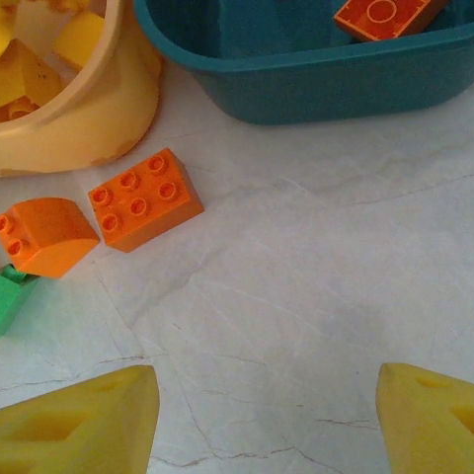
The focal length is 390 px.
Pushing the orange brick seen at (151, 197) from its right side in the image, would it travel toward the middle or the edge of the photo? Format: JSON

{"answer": "the edge"}

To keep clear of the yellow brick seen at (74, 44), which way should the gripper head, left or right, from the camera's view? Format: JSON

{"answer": "right"}

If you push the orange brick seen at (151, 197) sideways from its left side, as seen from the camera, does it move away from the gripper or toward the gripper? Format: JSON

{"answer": "toward the gripper"}

